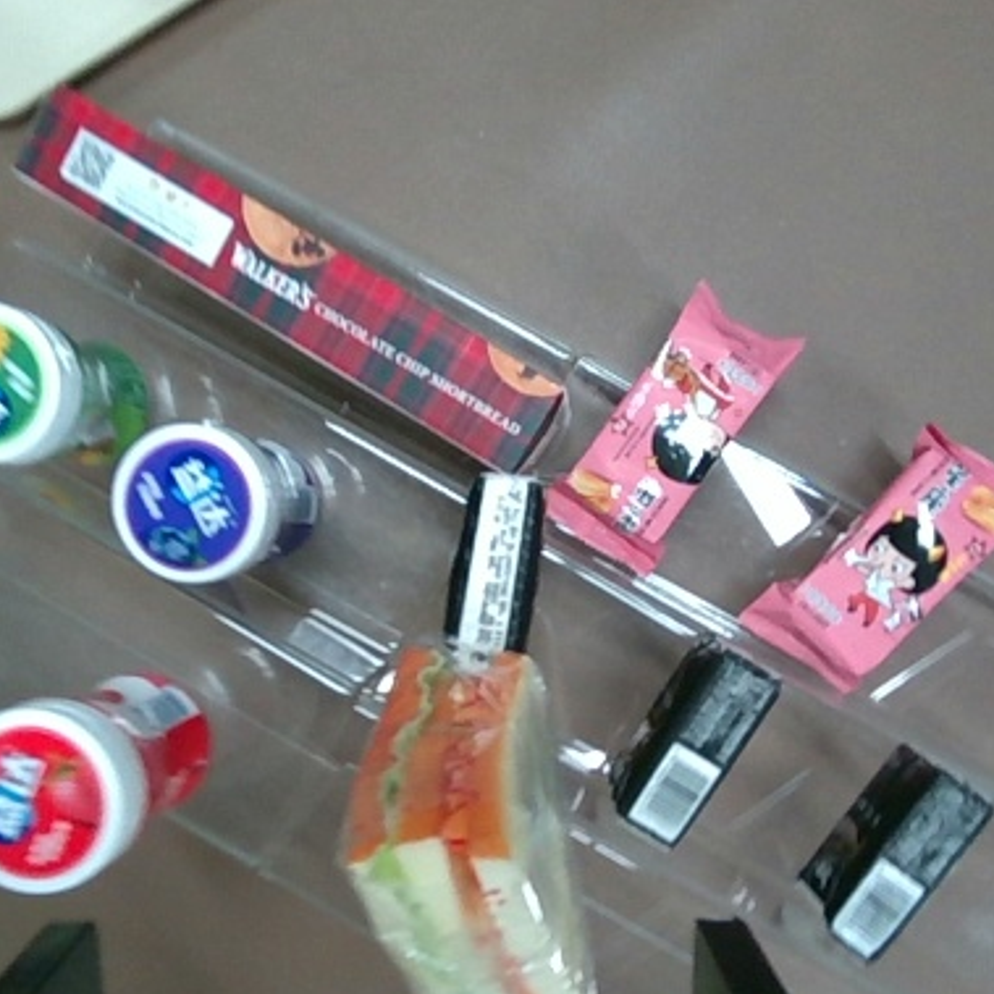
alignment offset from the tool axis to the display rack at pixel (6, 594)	Left by 23.5 centimeters, up by 0.0 centimeters.
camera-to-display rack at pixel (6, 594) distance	52.6 centimeters.
